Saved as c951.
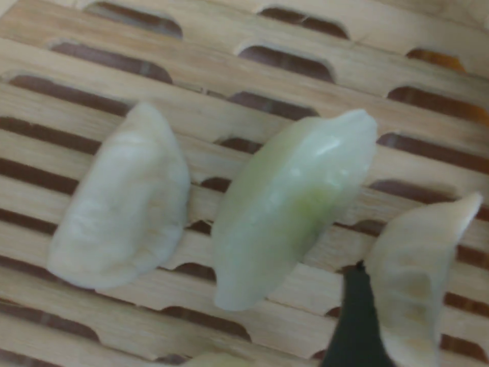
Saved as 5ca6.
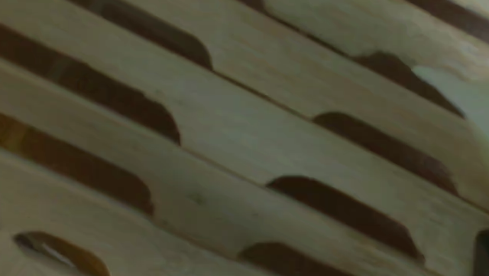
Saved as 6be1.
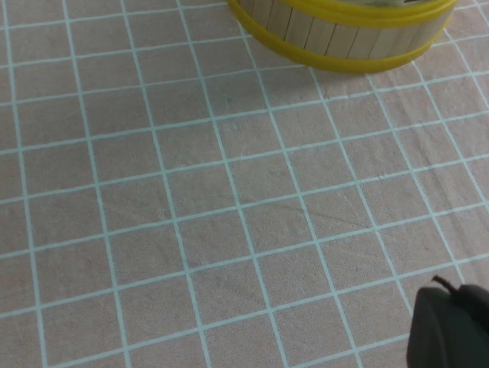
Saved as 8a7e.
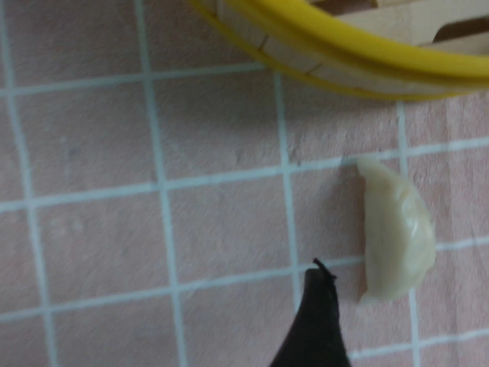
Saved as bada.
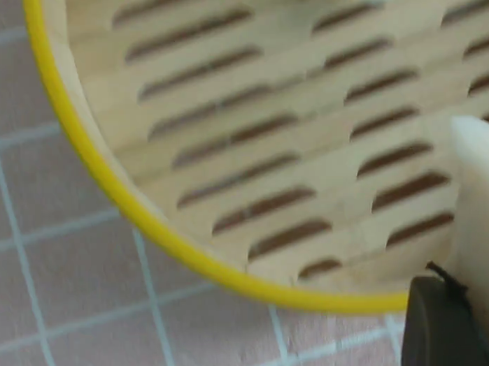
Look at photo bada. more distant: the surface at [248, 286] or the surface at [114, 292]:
surface at [114, 292]
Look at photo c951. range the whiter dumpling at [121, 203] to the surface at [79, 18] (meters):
0.063
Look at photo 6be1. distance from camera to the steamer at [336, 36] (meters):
0.424
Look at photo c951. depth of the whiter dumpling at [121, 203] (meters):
0.136
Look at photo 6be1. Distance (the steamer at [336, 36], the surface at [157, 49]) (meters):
0.150
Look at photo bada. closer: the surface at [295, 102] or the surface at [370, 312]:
surface at [370, 312]
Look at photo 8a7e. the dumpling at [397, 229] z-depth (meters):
0.183
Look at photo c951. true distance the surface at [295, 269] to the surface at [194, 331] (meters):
0.037
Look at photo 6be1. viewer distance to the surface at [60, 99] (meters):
0.407
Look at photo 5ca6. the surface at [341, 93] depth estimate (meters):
0.118
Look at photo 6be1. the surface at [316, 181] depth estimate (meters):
0.405
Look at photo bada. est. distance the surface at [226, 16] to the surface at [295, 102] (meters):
0.042
